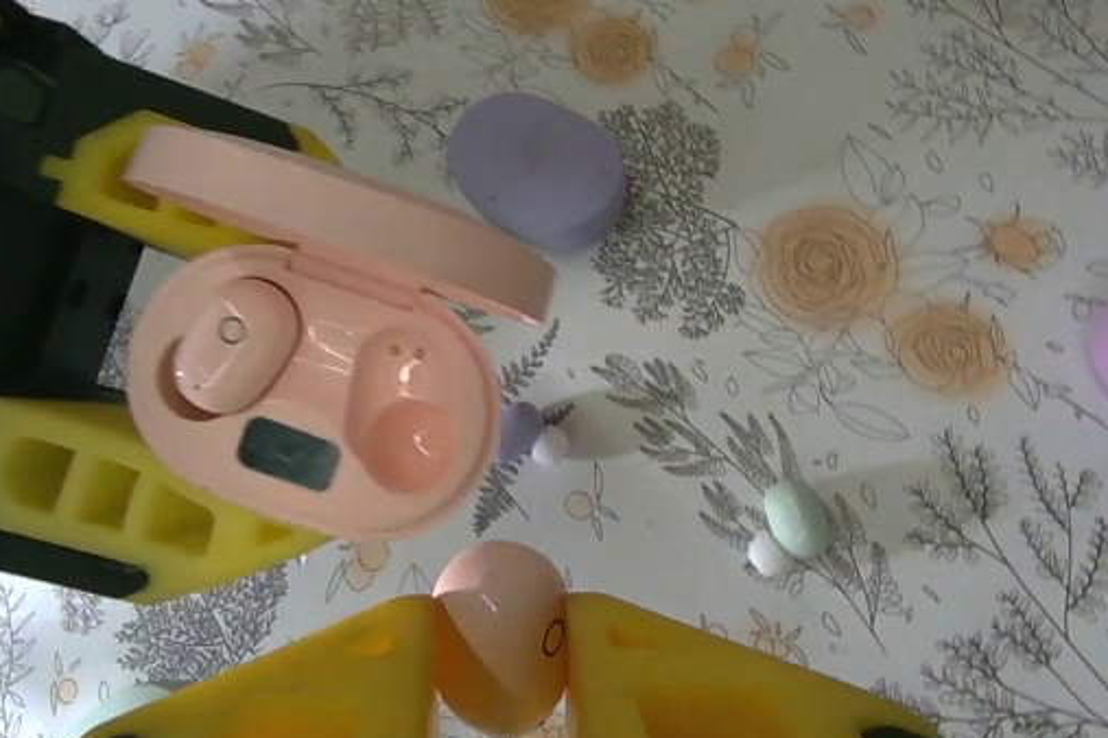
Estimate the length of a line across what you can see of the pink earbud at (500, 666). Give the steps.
Physical span ≈ 1.9 cm
Opposite edges: (500, 542), (500, 734)
Span in the image = 734 - 542 = 192 px
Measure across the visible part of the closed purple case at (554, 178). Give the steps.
Physical span ≈ 6.0 cm
Opposite edges: (456, 129), (622, 212)
Span in the image = sqrt((622 - 456)^2 + (212 - 129)^2) = 186 px
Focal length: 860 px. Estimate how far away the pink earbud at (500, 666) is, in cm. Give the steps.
Distance = focal length * physical span / span in the image = 860 * 1.9 / 192 = 8.5 cm
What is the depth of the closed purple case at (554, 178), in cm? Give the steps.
Distance = focal length * physical span / span in the image = 860 * 6.0 / 186 = 27.7 cm
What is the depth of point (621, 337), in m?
0.269
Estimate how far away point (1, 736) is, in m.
0.281
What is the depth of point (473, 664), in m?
0.085
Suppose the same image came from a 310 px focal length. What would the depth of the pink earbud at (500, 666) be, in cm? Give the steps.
Distance = focal length * physical span / span in the image = 310 * 1.9 / 192 = 3.1 cm
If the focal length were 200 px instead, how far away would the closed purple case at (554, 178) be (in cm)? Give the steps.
Distance = focal length * physical span / span in the image = 200 * 6.0 / 186 = 6.5 cm
